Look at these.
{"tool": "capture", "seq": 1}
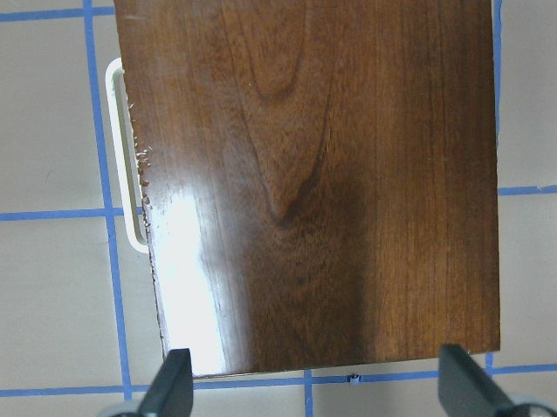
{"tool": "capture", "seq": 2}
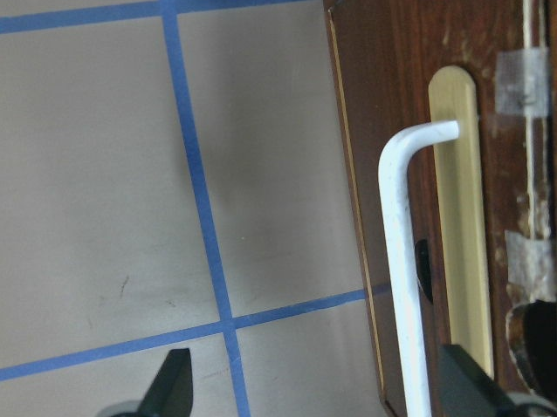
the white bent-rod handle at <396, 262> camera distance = 0.17 metres
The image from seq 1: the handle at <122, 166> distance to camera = 0.35 metres
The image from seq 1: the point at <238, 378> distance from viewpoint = 0.54 metres
